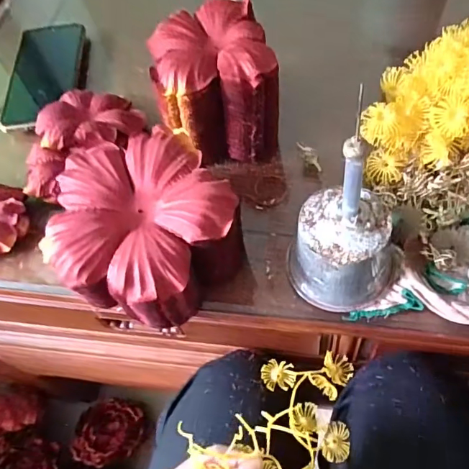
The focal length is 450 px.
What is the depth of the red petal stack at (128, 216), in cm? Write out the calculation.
Opposite edges: (170, 130), (99, 308)
Actual size ≈ 15.1 cm
Apparent size = √((170 - 99)² + (308 - 130)²) = 192 px
Depth = focal length · actual size / apparent size = 450 · 15.1 / 192 = 35.4 cm
